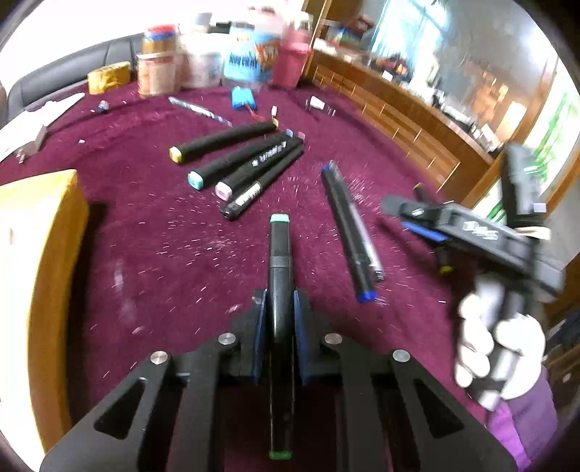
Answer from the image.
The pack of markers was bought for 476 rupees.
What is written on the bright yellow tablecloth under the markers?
The surface under the markers is dark purple or maroon, not bright yellow, and no writing is visible on it.

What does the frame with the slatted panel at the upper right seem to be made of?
Wood

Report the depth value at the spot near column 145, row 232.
Maybe 145 mm.

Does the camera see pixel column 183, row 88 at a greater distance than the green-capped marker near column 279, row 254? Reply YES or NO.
YES

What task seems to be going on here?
Picking up or sorting markers

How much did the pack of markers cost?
The pack of markers cost 476 rupees.

